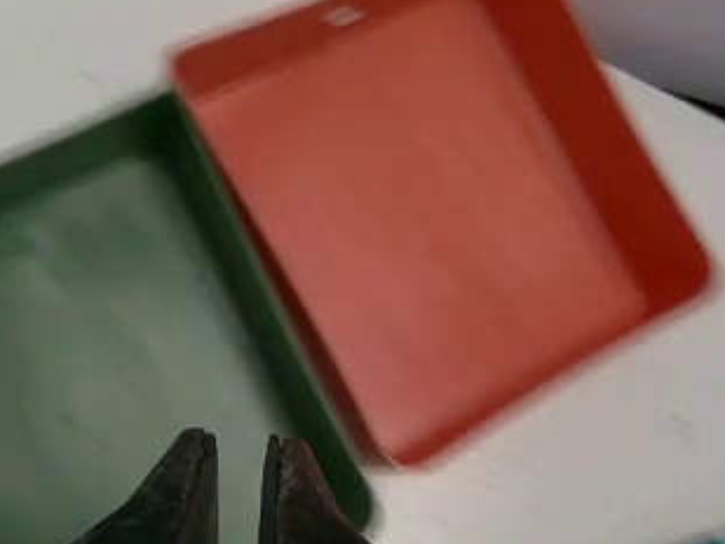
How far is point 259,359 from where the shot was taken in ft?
1.357

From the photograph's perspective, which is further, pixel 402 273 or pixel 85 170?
pixel 402 273

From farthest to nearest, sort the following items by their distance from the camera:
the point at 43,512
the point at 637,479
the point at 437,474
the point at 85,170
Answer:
1. the point at 637,479
2. the point at 437,474
3. the point at 85,170
4. the point at 43,512

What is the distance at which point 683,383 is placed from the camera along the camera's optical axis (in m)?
0.481

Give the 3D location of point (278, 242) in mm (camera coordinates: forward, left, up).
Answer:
(432, 40, 13)

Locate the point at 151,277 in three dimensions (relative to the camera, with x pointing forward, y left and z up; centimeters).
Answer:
(41.1, 9.5, -0.3)

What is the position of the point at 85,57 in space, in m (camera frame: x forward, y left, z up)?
(0.427, 0.129, 0.099)

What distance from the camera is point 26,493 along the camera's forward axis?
14.73 inches

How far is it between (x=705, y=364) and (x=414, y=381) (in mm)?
159

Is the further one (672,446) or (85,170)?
(672,446)

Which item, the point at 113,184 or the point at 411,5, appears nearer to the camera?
the point at 113,184

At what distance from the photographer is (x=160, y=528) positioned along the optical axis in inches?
3.82

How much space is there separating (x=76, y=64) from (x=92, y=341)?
0.130 m

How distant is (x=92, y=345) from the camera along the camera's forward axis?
396 mm

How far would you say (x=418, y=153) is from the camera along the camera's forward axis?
0.465 meters

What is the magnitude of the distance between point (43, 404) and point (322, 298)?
135 mm

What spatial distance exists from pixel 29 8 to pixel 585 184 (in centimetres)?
28.2

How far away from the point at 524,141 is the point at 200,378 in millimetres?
205

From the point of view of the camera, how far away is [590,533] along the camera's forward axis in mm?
446

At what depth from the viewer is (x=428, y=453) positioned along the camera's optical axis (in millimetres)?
404

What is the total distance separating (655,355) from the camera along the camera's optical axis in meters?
0.479

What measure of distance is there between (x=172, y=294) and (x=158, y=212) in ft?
0.127

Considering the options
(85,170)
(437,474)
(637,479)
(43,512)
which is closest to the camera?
(43,512)
